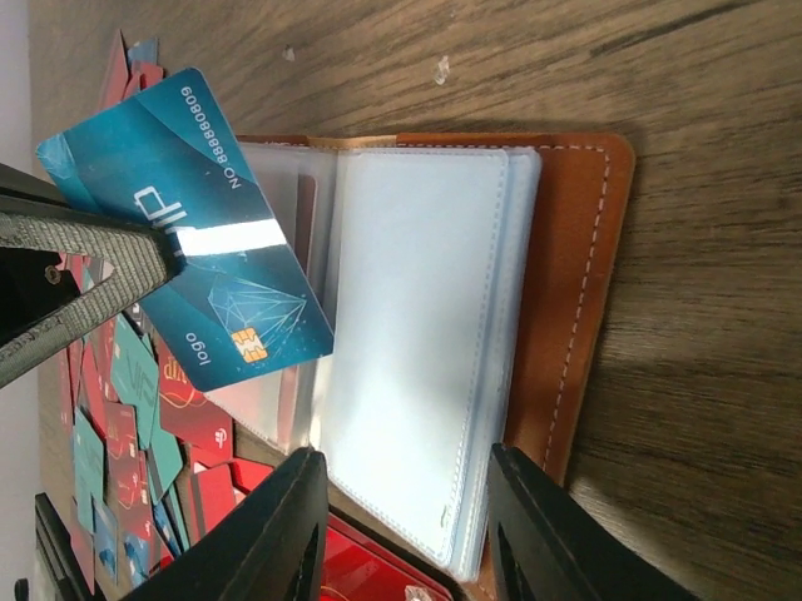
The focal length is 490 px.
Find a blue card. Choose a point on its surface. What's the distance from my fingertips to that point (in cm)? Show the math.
Where the fingertips would meet: at (406, 476), depth ≈ 9.5 cm
Blue card: at (157, 162), depth ≈ 13.0 cm
Forward = object depth - fingertip depth = 13.0 - 9.5 = 3.5 cm
Right of the fingertips ≈ -6.6 cm
Down from the fingertips ≈ -7.1 cm
Total distance = √(forward² + right² + down²) = √(3.5² + (-6.6)² + (-7.1)²) = 10.3 cm
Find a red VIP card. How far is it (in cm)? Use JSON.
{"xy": [193, 418], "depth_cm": 23.6}
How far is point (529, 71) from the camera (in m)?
0.104
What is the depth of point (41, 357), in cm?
14.1
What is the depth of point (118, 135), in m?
0.127
